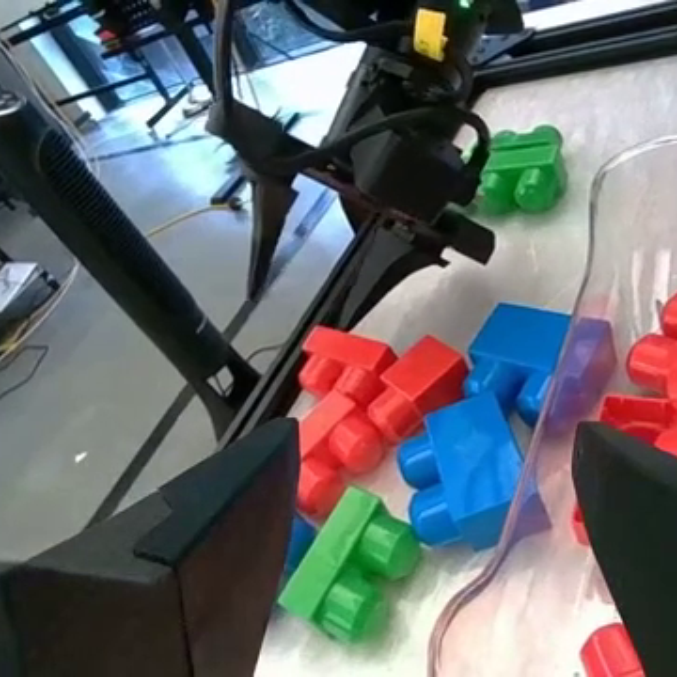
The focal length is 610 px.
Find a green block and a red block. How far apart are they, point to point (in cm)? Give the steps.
Green block: pixel (365, 548), depth ≈ 27.6 cm
Red block: pixel (424, 378), depth ≈ 33.0 cm
Offset in the image plane ≈ 8.0 cm
Depth offset = 33.0 − 27.6 = 5.4 cm
Distance = √(offset in the image plane² + depth offset²) = √(8.0² + 5.4²) = 9.7 cm
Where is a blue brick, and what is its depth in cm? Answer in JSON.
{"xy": [516, 346], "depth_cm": 32.0}
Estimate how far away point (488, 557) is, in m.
0.279
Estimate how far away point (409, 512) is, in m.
0.281
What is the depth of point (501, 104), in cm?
56.5
